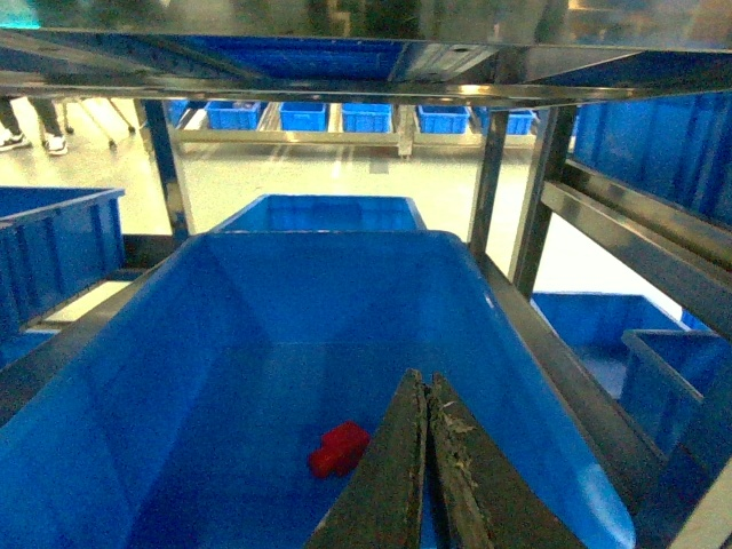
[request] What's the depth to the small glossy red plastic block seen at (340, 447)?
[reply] 0.423 m
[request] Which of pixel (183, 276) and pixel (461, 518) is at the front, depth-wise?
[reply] Pixel (461, 518)
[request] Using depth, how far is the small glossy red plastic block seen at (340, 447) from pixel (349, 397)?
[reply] 0.113 m
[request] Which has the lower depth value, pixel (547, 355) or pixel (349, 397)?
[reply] Pixel (349, 397)
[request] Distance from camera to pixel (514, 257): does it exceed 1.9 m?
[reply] No
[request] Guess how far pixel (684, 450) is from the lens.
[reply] 0.309 m
